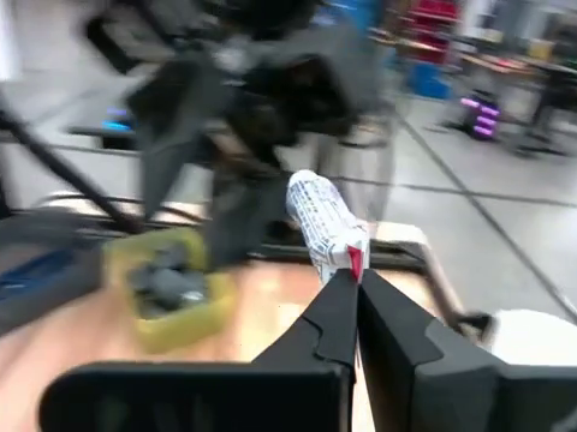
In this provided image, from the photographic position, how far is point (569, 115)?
4.320 metres

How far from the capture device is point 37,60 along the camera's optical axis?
454.8 cm

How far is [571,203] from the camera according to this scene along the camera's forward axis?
3339mm

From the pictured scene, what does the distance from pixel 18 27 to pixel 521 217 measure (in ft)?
19.349

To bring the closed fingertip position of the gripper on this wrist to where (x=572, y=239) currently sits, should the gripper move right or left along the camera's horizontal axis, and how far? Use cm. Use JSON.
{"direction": "right", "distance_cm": 213.0}

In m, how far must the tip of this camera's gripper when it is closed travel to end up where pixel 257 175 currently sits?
0.144

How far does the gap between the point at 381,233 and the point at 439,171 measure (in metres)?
3.151

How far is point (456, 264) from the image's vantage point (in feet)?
7.628

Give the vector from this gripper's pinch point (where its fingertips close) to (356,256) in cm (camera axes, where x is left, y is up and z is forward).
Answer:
(-0.1, 0.7, 0.4)

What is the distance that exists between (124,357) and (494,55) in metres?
5.706

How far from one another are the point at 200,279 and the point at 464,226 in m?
2.618

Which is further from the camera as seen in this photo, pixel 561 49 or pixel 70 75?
pixel 70 75

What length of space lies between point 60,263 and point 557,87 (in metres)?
5.029

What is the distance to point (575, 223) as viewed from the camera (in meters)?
2.990

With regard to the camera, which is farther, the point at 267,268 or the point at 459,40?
the point at 459,40

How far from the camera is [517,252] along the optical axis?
2.517m

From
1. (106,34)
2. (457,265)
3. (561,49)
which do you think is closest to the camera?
(106,34)

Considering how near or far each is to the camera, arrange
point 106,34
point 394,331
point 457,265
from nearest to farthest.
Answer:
point 394,331 → point 106,34 → point 457,265

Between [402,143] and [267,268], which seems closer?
[267,268]

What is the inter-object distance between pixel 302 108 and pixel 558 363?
27.4 cm

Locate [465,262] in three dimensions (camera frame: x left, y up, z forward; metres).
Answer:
(-1.115, -0.291, 2.363)

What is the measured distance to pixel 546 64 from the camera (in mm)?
4027

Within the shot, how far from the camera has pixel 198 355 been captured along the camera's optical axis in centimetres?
51.9

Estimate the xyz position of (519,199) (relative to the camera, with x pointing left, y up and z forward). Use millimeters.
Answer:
(-2061, 145, 3306)

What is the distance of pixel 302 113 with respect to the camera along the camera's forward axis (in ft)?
0.777

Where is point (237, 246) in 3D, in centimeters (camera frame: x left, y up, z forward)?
(2.6, -1.6, 20.4)

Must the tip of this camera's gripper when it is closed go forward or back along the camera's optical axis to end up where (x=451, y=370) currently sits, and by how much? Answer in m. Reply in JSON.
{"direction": "back", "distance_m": 0.055}
